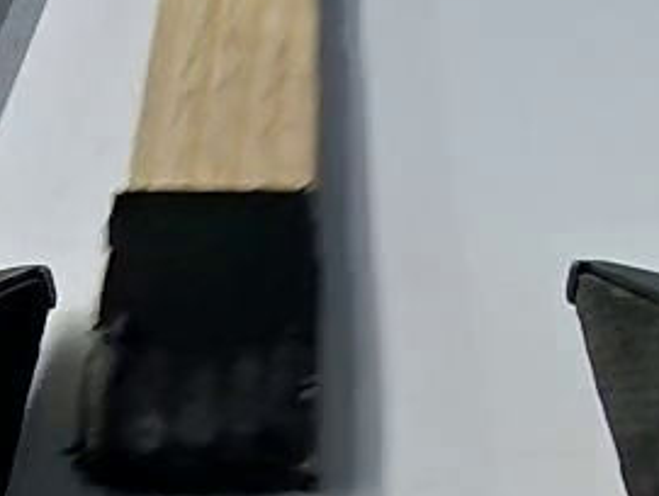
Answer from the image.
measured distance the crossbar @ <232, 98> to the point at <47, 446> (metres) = 0.055
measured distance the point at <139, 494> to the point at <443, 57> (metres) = 0.085
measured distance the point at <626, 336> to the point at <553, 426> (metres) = 0.017
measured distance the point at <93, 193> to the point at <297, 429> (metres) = 0.052
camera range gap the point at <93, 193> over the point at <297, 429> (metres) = 0.028
